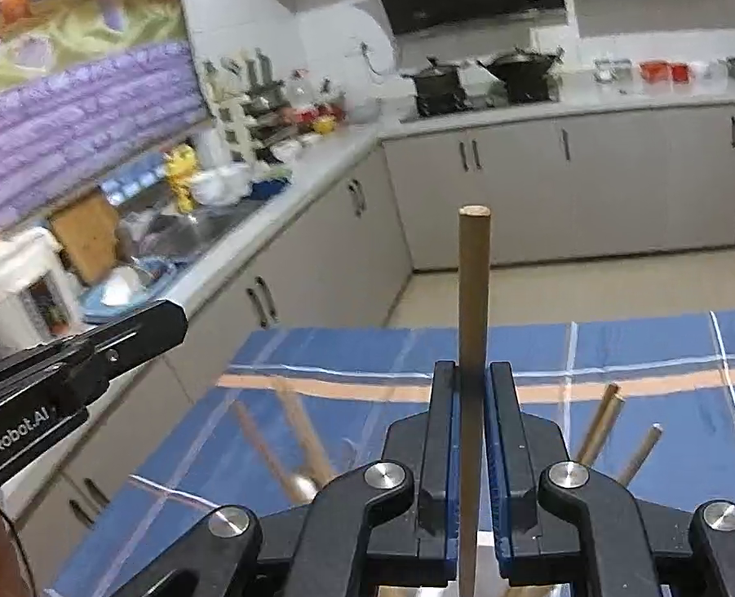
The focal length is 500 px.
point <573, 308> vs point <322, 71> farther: Point <322, 71>
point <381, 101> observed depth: 235cm
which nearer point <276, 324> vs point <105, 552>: Point <105, 552>
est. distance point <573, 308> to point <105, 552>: 184cm
